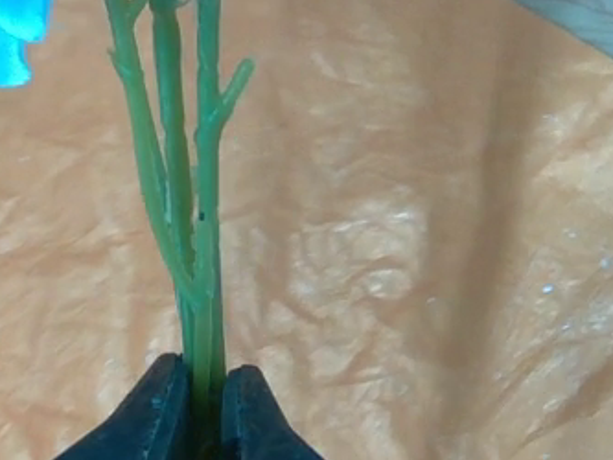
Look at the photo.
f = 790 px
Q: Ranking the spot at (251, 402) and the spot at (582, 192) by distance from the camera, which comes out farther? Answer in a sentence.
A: The spot at (582, 192) is the more distant one.
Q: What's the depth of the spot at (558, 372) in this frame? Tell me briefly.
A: Around 21.4 cm.
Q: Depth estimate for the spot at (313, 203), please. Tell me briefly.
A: Estimated at 23.8 cm.
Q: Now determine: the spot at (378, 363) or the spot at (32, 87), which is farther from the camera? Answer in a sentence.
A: That would be the spot at (32, 87).
